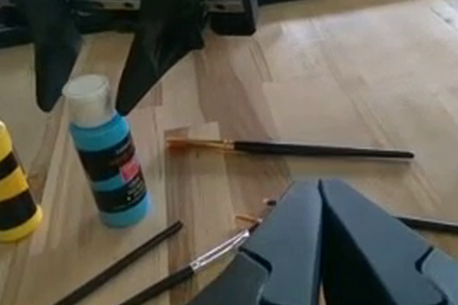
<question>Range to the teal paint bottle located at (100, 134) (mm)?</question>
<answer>Around 323 mm.</answer>
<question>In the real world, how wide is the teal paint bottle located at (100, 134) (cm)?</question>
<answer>Something like 3.2 cm.</answer>
